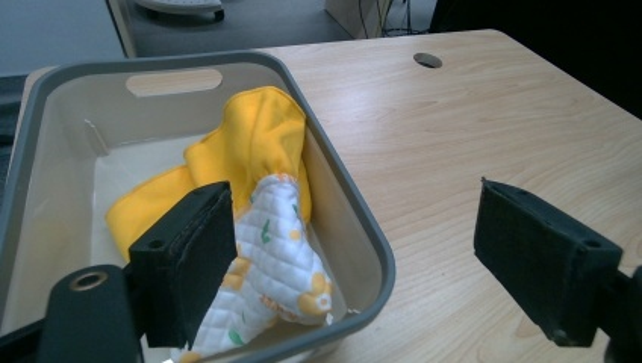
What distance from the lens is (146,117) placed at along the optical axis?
12.44 inches

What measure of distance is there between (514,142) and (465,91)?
4.51 inches

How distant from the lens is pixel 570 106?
50.4 cm

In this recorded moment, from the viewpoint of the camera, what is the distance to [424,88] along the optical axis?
0.48m

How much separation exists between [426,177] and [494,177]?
3.31 inches

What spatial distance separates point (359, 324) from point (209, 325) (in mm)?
104

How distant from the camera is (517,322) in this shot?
26.3 cm

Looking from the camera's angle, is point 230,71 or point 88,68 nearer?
point 88,68

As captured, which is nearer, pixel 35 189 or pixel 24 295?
pixel 24 295

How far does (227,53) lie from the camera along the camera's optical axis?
0.31 metres

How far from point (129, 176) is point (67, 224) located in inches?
3.31

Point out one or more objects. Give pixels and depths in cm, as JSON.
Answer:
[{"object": "grey plastic bin", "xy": [356, 227], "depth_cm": 21.0}]

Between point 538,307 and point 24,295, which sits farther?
point 24,295

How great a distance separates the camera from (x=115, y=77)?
0.924 feet

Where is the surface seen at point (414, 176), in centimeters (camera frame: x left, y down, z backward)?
(-10.1, -0.6, -35.8)

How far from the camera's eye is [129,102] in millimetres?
300

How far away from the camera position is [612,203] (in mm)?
373

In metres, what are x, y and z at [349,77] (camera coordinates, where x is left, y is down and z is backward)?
(-0.040, -0.150, -0.474)
